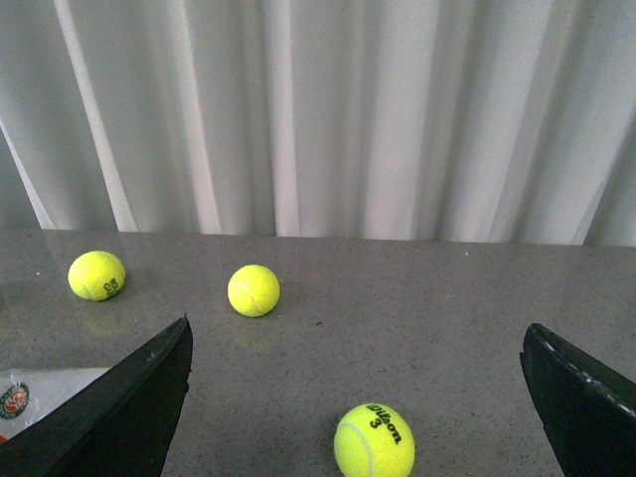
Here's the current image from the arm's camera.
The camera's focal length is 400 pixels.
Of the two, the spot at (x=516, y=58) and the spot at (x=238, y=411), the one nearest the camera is the spot at (x=238, y=411).
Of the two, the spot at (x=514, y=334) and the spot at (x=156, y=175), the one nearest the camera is the spot at (x=514, y=334).
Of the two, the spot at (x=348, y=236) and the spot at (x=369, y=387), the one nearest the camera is the spot at (x=369, y=387).
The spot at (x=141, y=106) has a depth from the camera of 641 millimetres.
